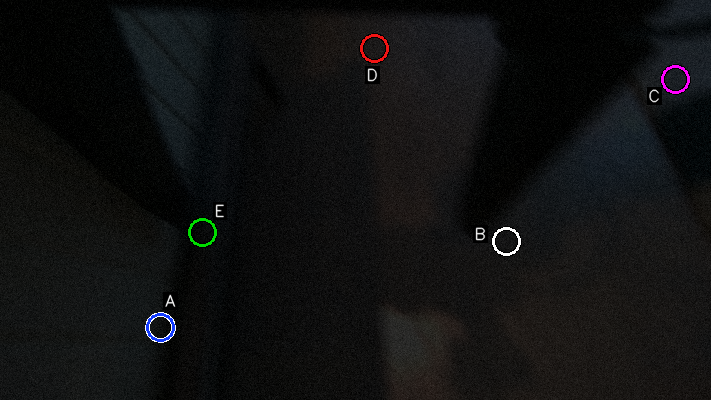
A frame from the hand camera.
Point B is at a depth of 37.9 cm.
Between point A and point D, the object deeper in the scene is point D.
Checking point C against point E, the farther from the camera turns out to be point C.
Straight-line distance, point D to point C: 36.6 cm.
